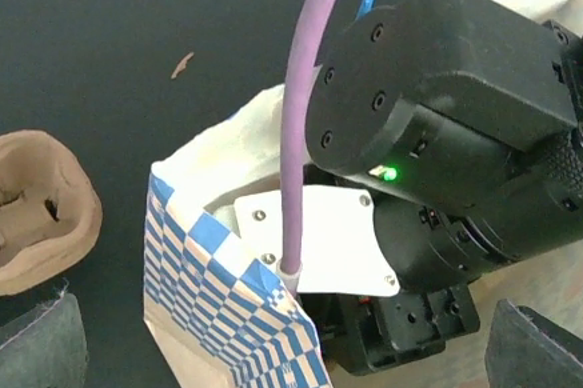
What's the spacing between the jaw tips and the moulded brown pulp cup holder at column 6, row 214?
about 372 millimeters
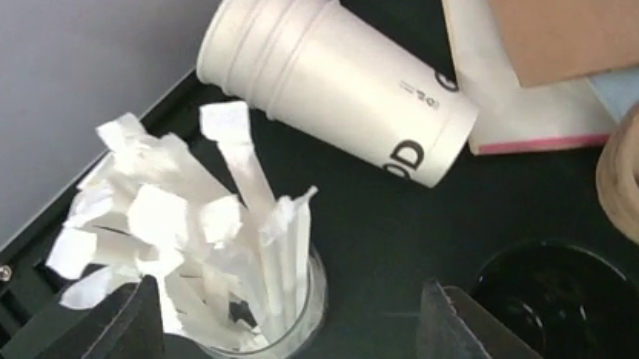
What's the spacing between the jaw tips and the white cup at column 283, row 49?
about 261 millimeters
